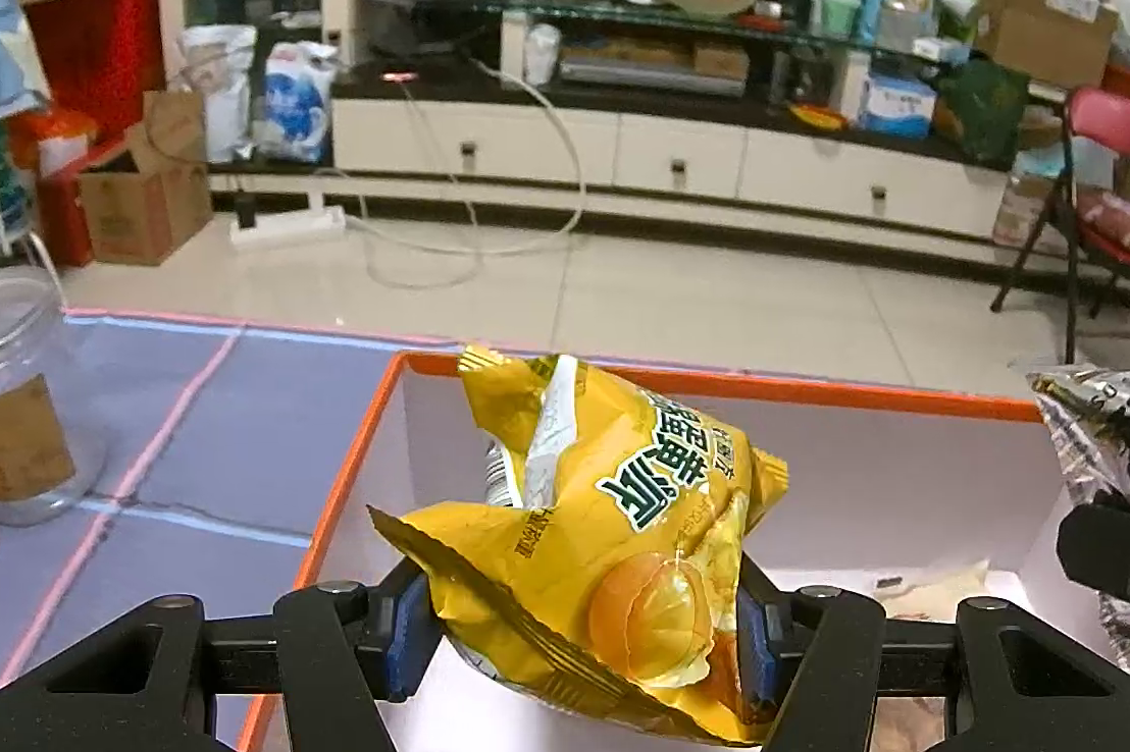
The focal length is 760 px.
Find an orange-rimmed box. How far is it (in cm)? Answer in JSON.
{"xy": [775, 397], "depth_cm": 27.2}
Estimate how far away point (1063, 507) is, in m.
0.284
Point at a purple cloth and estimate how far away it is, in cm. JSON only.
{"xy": [214, 433], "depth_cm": 37.9}
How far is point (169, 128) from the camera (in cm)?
133.1
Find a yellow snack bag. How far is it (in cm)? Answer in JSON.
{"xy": [602, 545], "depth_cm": 12.0}
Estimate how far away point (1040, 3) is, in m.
1.288
